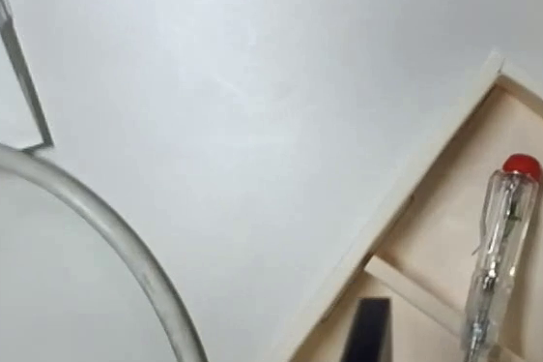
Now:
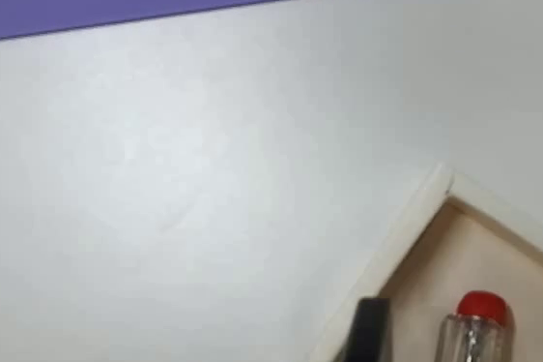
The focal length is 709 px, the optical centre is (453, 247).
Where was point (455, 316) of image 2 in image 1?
[500, 171]
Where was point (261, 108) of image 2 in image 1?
[353, 5]
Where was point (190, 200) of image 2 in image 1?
[298, 77]
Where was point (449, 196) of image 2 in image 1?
[500, 74]
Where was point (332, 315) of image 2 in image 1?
[405, 170]
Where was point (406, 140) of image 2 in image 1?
[466, 33]
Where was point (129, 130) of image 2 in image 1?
[253, 20]
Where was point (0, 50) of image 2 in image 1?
out of view
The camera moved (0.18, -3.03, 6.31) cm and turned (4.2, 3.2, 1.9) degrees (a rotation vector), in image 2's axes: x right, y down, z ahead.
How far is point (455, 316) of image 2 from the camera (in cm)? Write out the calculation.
In image 1: (500, 171)
Lens distortion: small
Corrected for the turn = (500, 171) rotated by (-4.2, -3.2, -1.9) degrees = (459, 223)
Parallax in y = 223 − 316 = -93 px
Pixels from centre = 223 − 247 = -24 px
Depth = (focal length × move down − pixels from centre × move ahead) ÷ parallax = (709 × (-3.03) − (-24) × 6.31) ÷ (-93) = (-2148.27 − (-151.44)) ÷ (-93) = -1996.83 ÷ (-93) = 21.5 cm
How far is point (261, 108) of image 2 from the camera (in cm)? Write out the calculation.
In image 1: (353, 5)
Lens distortion: small
Corrected for the turn = (353, 5) rotated by (-4.2, -3.2, -1.9) degrees = (308, 64)
Parallax in x = 308 − 261 = 47 px
Pixels from centre = 308 − 453 = -145 px
Depth = (focal length × move right − pixels from centre × move ahead) ÷ parallax = (709 × 0.18 − (-145) × 6.31) ÷ 47 = (127.62 − (-914.95)) ÷ 47 = 1042.57 ÷ 47 = 22.2 cm
